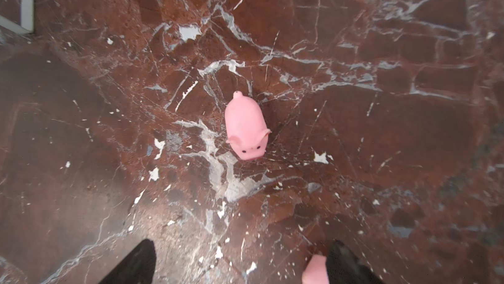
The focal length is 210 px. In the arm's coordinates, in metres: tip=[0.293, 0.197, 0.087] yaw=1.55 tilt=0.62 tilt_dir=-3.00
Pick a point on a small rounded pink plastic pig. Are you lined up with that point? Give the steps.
Small rounded pink plastic pig: at (317, 283)
Going straight down, the gripper lands at: (246, 209)
Gap right in the picture ≈ 0.050 m
Gap up in the picture ≈ -0.041 m
Picture right, in the arm's axes = (cos(yaw), sin(yaw)) = (cos(1.55), sin(1.55)) = (0.021, 1.000)
Picture up, in the arm's axes = (-sin(yaw), cos(yaw)) = (-1.000, 0.021)
Move = gap right × picture right + gap up × picture up = 0.050 × (0.021, 1.000) + (-0.041) × (-1.000, 0.021) = (0.042, 0.049) m
New position = tip + move = (0.293, 0.197) + (0.042, 0.049) = (0.335, 0.246) m
Distance to move = √(0.042² + 0.049²) = 0.065 m
Lined up (within 0.02 m)? 0.065 ≥ 0.02, so no
